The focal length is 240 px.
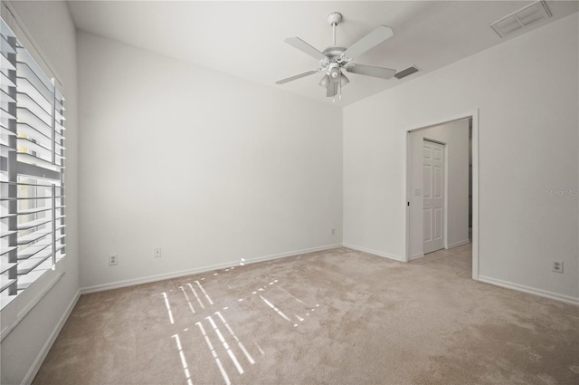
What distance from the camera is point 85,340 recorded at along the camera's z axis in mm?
1751

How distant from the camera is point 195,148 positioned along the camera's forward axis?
315 centimetres

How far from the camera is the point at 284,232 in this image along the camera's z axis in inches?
157

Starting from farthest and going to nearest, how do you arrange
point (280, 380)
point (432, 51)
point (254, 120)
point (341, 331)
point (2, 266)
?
point (254, 120), point (432, 51), point (341, 331), point (280, 380), point (2, 266)

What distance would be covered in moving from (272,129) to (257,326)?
286cm

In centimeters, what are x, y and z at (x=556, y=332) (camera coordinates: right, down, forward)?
(205, 107, 184)

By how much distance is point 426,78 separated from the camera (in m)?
3.40

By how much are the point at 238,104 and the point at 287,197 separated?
5.35 feet

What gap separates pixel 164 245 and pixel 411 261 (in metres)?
3.53

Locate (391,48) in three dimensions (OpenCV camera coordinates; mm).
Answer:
(1175, -1660, 2768)

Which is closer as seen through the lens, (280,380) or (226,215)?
(280,380)

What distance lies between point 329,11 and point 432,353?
2.88 metres

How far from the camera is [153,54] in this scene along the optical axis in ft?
9.52

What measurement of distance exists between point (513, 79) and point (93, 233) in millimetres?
4864

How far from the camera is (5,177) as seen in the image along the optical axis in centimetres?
119

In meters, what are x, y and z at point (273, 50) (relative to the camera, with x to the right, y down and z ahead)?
(-0.19, -1.68, 2.84)

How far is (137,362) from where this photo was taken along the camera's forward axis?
5.03 ft

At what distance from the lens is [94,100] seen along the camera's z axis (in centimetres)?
257

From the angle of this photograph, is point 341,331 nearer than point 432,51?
Yes

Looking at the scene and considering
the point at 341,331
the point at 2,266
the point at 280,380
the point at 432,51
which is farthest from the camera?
the point at 432,51

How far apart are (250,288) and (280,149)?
2200 millimetres

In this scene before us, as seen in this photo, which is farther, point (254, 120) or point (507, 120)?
point (254, 120)

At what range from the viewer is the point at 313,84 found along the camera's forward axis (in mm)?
3748
